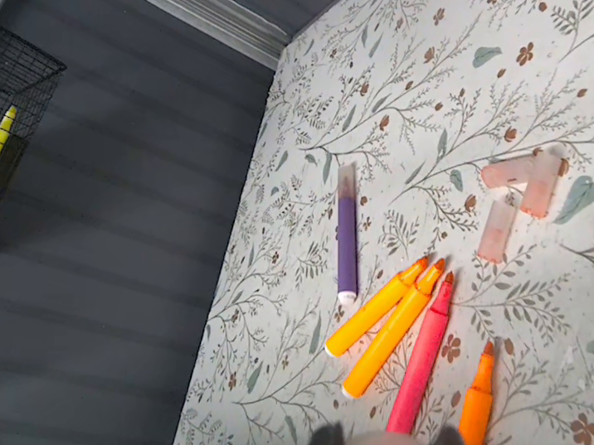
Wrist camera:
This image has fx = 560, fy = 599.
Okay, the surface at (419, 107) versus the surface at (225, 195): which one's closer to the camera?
The surface at (419, 107)

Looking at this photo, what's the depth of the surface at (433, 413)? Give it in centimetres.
35.8 centimetres

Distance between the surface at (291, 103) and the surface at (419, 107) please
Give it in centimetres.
31.4 centimetres

